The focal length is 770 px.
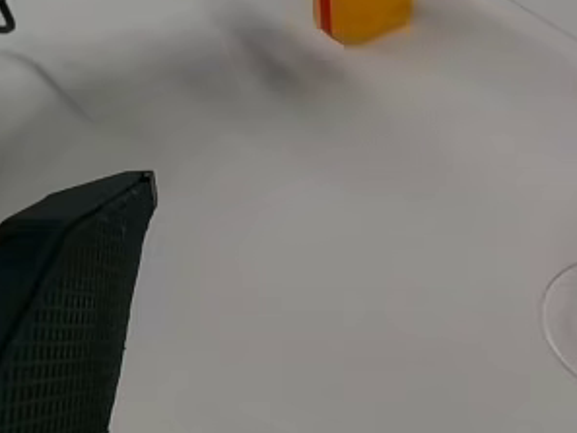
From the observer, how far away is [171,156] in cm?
37.2

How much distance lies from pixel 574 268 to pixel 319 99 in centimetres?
15.6

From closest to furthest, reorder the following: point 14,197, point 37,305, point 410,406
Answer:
point 37,305
point 410,406
point 14,197

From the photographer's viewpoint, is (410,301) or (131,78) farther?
(131,78)

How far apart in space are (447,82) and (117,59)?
0.614 feet

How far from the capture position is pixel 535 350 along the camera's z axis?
282 millimetres

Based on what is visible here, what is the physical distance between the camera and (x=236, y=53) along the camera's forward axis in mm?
429

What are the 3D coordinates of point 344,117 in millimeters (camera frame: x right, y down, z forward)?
(28, -50, 382)

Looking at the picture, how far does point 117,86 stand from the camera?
0.42 meters

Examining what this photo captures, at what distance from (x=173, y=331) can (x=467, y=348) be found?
11.0cm

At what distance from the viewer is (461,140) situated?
14.32 inches

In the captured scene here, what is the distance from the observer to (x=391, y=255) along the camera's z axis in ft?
1.05

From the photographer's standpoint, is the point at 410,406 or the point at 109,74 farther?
the point at 109,74

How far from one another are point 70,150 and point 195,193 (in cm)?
7.4

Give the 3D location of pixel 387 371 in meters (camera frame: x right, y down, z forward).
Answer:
(0.035, 0.055, 0.281)

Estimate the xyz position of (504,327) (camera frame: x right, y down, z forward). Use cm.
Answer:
(8.1, 4.1, 29.0)

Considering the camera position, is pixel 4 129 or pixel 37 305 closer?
pixel 37 305

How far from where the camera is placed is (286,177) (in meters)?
0.36

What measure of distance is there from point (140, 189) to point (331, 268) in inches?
8.70

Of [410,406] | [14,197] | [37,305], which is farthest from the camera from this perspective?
[14,197]

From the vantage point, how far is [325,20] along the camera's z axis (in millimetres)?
423

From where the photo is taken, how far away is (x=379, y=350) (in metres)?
0.29

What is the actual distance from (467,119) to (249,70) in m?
0.12
